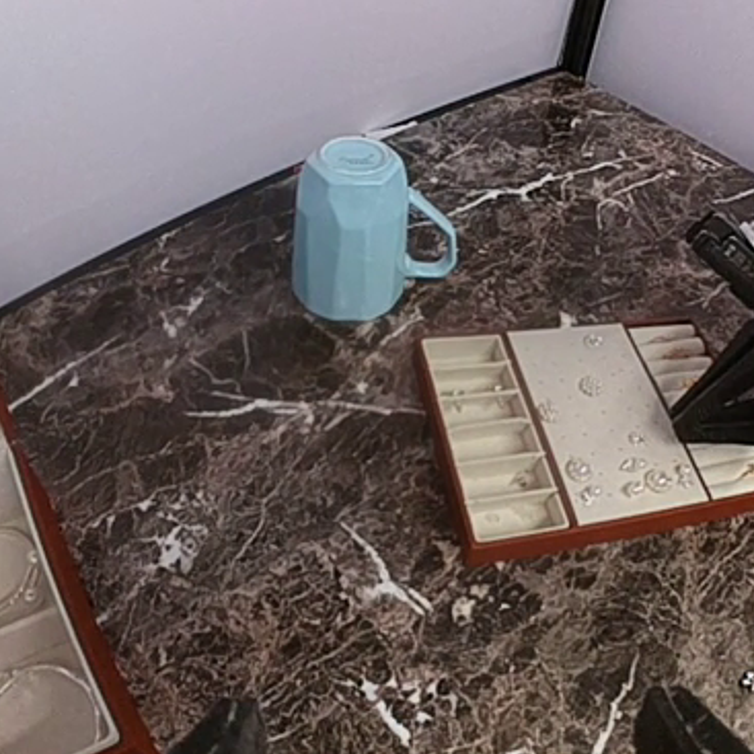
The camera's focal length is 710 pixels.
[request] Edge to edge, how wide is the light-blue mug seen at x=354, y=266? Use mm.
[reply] Probably around 96 millimetres.
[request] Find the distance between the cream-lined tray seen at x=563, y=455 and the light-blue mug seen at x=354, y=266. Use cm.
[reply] Estimated: 18.1 centimetres.
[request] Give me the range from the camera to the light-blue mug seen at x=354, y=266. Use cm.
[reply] Maybe 45.7 centimetres.
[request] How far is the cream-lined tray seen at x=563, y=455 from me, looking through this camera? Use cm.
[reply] 40.6 centimetres.
